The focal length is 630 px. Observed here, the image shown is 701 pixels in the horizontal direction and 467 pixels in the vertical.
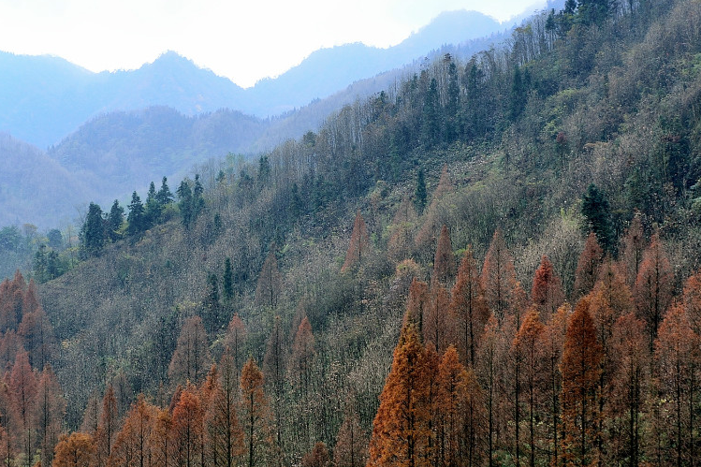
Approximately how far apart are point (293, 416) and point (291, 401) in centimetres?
255

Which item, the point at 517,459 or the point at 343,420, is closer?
the point at 517,459

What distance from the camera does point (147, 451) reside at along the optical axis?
1765 inches

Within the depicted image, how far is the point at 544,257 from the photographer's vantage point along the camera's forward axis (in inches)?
2138

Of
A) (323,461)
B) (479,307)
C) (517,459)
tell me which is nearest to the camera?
(517,459)

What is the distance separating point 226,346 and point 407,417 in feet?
134

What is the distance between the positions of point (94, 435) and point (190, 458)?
2006 centimetres

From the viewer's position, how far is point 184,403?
1627 inches

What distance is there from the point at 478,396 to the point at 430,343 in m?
10.3

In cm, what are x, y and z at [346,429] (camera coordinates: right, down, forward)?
(-53, 1267, 4184)

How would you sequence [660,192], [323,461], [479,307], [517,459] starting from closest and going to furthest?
[517,459], [323,461], [479,307], [660,192]

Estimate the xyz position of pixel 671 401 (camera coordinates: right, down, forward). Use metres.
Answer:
(17.29, 9.21, 37.48)

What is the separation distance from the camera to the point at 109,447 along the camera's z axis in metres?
51.6

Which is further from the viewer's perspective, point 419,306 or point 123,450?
point 419,306

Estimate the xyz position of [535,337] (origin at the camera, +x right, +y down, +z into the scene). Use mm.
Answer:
(9975, 5734, 36806)

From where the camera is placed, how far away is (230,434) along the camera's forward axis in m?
38.1

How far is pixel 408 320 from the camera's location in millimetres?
46021

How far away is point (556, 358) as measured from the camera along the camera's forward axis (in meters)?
38.0

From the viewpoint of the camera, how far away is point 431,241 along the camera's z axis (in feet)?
265

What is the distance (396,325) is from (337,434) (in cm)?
1460

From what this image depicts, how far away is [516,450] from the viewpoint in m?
36.8

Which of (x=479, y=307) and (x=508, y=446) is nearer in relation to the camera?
(x=508, y=446)

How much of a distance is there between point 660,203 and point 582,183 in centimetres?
1021
